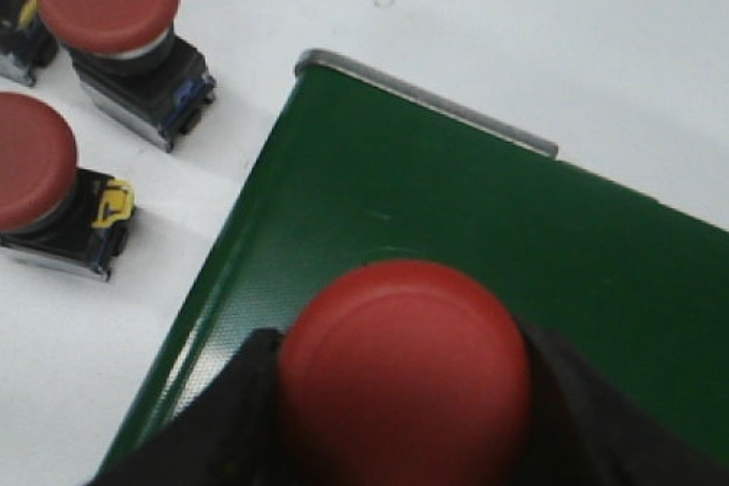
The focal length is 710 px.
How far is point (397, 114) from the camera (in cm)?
20.4
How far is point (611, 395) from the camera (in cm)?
9.7
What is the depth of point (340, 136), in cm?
20.0
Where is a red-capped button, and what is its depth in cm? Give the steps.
Pixel: (3, 145)
Opposite edges: (5, 93), (5, 230)
Size in pixels = 230 - 93 = 137 px
True size ≈ 3.6 cm
Depth = focal length · true size / size in pixels = 710 · 3.6 / 137 = 18.7 cm
